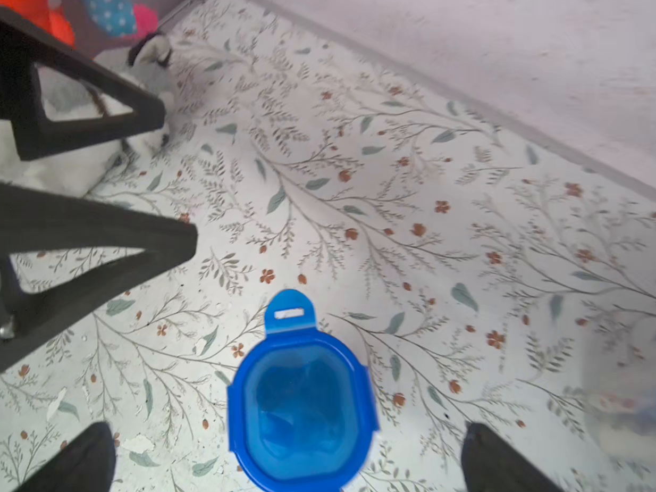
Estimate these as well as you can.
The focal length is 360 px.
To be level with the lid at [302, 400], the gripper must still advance 94 millimetres.
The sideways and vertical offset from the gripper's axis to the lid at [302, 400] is 7 millimetres right and 92 millimetres down.
